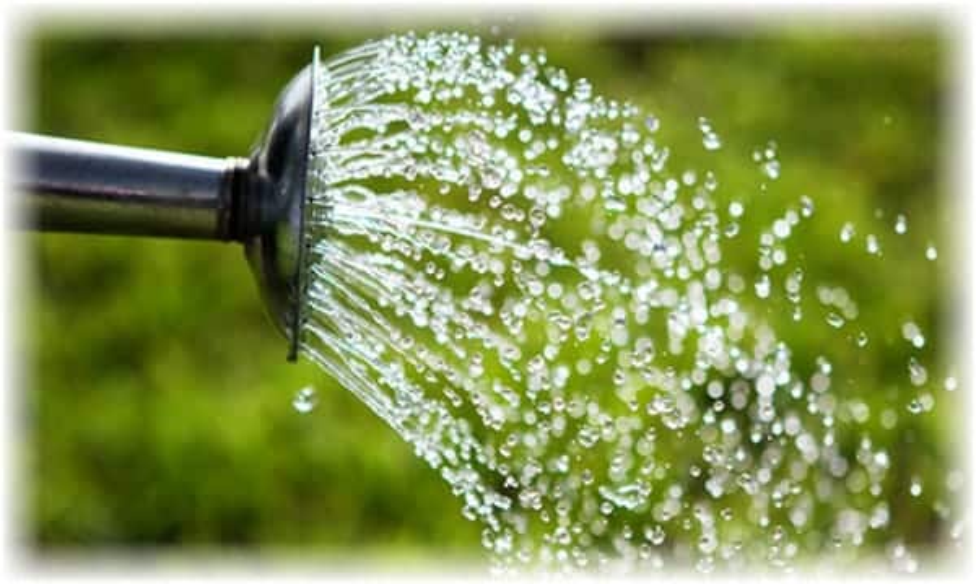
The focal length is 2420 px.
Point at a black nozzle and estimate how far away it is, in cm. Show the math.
Location: (187, 196)
Endpoints: (15, 176), (301, 209)
Apparent size = √((301 − 15)² + (209 − 176)²) = 288 px
Actual size ≈ 7.5 cm
Depth = focal length × actual size / apparent size = 2420 × 7.5 / 288 = 63.0 cm
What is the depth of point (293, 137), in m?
0.624
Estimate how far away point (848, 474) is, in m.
0.941
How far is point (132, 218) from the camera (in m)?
0.629
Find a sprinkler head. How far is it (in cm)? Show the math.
Location: (280, 205)
Endpoints: (290, 358), (316, 49)
Apparent size = √((316 − 290)² + (358 − 49)²) = 310 px
Actual size ≈ 8.0 cm
Depth = focal length × actual size / apparent size = 2420 × 8.0 / 310 = 62.5 cm
